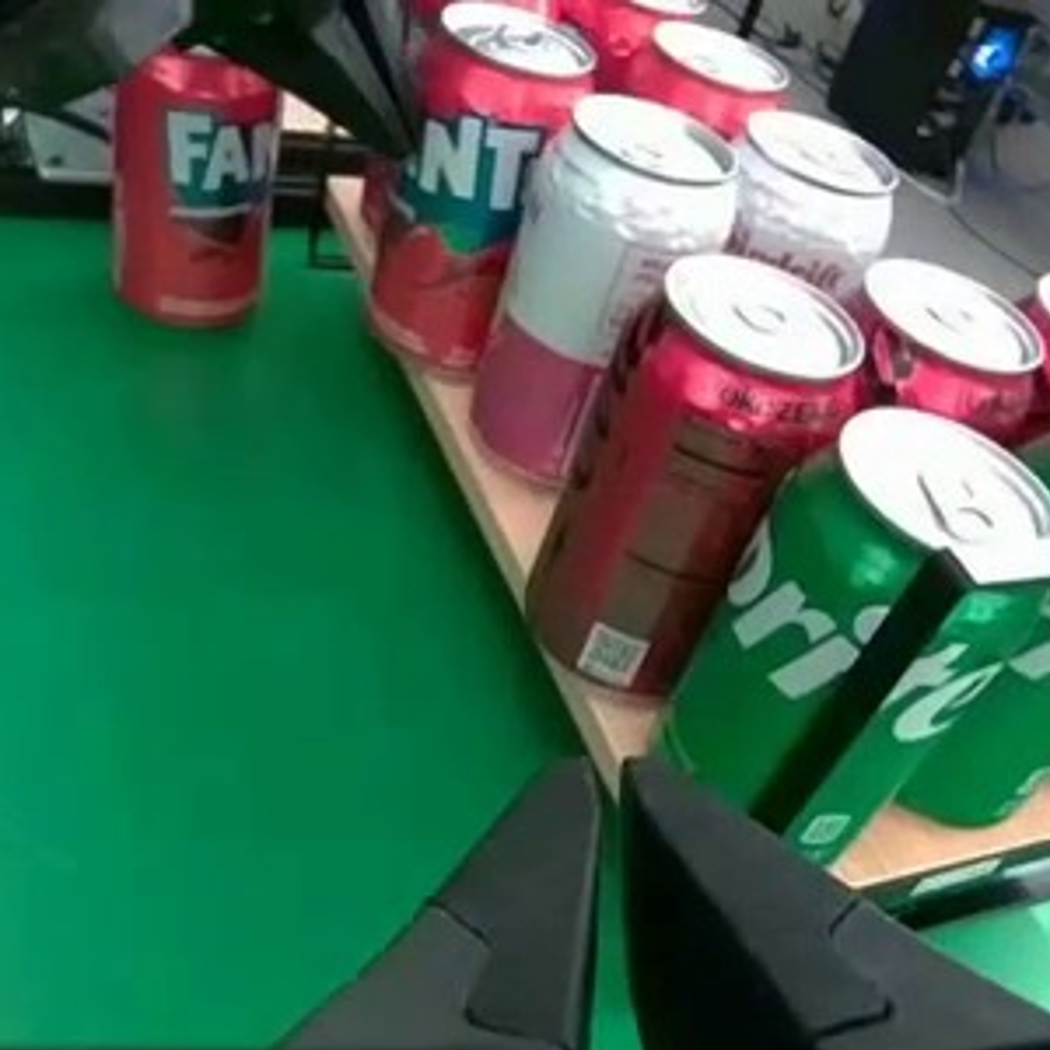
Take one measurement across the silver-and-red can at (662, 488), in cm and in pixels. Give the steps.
True size ~ 12.5 cm
Endpoints: (554, 654), (797, 282)
Apparent size = sqrt((797 - 554)**2 + (654 - 282)**2) = 444 px
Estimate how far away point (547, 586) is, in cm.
34.2
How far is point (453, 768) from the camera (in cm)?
37.5
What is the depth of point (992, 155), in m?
3.440
